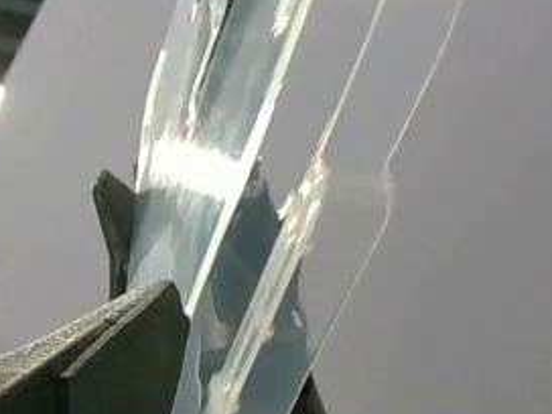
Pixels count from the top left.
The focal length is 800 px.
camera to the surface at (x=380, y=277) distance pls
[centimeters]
Roughly 71.9 centimeters
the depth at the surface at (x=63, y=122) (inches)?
Roughly 31.5 inches
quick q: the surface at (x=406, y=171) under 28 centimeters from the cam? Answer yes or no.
No
